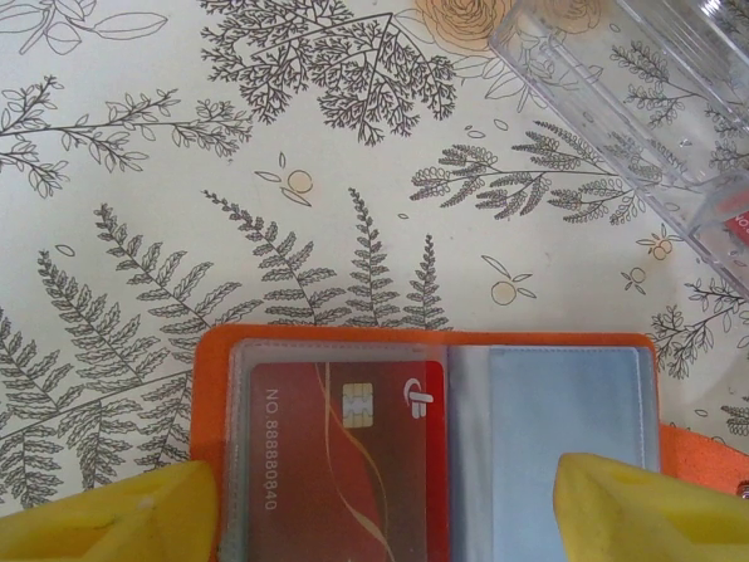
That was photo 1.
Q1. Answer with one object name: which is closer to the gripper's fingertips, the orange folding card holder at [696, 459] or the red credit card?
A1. The red credit card.

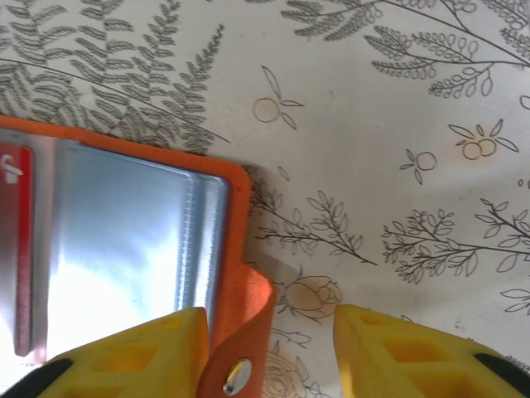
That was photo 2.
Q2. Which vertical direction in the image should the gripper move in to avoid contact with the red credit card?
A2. Down.

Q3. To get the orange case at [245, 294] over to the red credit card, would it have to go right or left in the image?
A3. Left.

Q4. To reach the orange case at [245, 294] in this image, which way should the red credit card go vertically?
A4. Down.

